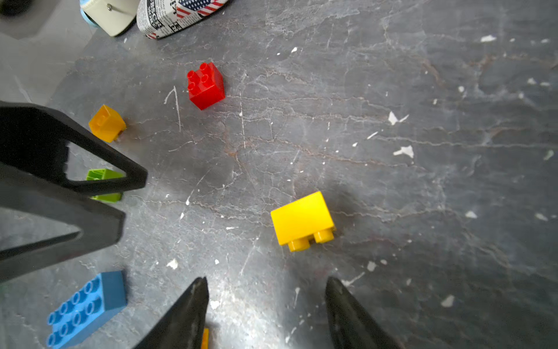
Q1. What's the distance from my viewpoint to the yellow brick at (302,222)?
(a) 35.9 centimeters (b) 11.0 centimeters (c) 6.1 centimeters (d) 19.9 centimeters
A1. (b) 11.0 centimeters

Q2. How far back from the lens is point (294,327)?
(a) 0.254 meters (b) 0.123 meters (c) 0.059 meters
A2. (b) 0.123 meters

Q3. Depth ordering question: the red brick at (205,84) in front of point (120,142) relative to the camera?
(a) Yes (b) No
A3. (a) Yes

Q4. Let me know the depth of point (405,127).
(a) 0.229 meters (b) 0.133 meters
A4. (b) 0.133 meters

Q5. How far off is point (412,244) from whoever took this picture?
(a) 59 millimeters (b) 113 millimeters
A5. (b) 113 millimeters

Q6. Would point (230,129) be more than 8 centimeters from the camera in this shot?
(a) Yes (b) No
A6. (a) Yes

